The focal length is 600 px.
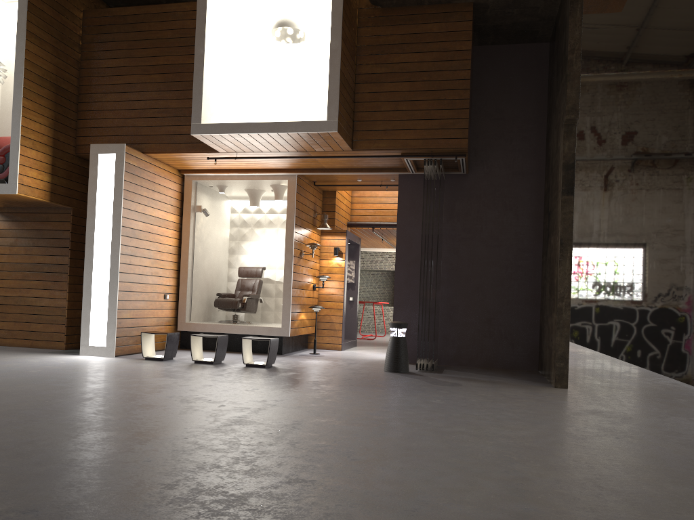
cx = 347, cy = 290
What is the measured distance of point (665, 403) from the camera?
20.6ft

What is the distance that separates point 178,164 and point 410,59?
4100 millimetres

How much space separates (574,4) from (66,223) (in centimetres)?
781

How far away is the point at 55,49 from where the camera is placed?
8868 millimetres

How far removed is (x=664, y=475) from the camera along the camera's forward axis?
136 inches

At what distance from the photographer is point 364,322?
19.3 meters

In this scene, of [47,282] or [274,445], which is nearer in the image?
[274,445]

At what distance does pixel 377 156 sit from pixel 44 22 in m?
5.17

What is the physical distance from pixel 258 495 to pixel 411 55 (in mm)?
7054

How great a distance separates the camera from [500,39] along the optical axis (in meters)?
9.26

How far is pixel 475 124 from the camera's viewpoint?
373 inches

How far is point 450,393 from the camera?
20.9 feet

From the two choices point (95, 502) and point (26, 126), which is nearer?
point (95, 502)

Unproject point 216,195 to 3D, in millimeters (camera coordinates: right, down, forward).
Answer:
(-2455, -1783, 11295)

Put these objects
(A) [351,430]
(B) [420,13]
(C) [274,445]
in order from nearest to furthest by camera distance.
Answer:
1. (C) [274,445]
2. (A) [351,430]
3. (B) [420,13]

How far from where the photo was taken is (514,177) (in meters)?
9.33

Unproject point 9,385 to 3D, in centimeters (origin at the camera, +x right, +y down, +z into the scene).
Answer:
(-321, 91, 570)

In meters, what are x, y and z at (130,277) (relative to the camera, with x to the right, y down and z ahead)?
(-3.22, -0.19, 8.92)

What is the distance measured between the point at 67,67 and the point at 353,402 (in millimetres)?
7157

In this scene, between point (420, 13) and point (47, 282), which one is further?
point (47, 282)

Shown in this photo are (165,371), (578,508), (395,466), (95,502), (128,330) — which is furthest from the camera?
(128,330)

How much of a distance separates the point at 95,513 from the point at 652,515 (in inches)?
96.9

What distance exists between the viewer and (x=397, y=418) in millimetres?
4842
